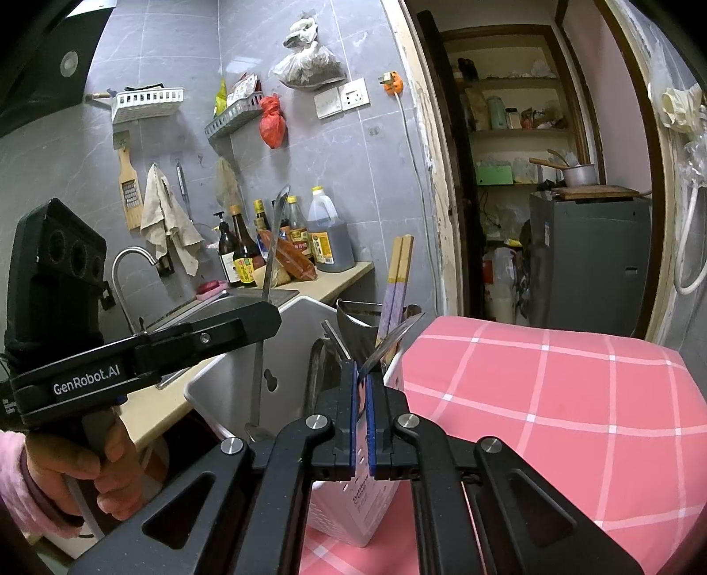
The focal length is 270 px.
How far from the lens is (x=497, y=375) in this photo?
0.287 metres

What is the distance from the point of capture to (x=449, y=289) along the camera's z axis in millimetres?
743

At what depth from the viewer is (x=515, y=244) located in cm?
154.4

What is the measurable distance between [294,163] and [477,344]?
2.527ft

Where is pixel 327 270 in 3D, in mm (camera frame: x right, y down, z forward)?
(-82, -82, 793)

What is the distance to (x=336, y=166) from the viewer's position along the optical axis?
735 millimetres

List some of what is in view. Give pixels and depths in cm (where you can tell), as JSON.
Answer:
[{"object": "spoon", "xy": [391, 340]}, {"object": "white utensil holder", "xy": [229, 375], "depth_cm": 14.1}]

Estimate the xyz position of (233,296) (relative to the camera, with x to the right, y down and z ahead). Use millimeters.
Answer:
(-381, -8, 802)

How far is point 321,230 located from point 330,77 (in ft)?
1.491

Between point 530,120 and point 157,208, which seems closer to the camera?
point 157,208

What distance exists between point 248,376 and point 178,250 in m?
0.798

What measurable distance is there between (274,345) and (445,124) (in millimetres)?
724

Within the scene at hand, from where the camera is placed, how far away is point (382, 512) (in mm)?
171

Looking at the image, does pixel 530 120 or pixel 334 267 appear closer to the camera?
pixel 334 267

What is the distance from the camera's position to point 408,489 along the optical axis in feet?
0.641

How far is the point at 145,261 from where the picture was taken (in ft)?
2.228

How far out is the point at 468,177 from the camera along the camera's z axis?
1.334 metres

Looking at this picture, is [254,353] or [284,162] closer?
[254,353]
